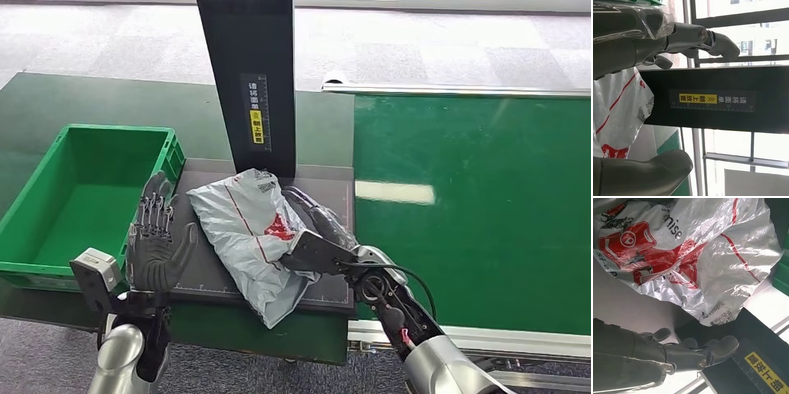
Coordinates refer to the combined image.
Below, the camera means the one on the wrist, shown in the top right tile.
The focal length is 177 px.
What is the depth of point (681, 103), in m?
0.44
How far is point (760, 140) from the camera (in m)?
1.76
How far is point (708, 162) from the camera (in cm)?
190.5
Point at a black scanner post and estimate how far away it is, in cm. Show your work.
Position in the image: (765, 100)
Opposite edges: (753, 66), (753, 131)
Apparent size = 131 - 66 = 65 px
Real size ≈ 14.3 cm
Distance = focal length · real size / apparent size = 177 · 14.3 / 65 = 38.9 cm
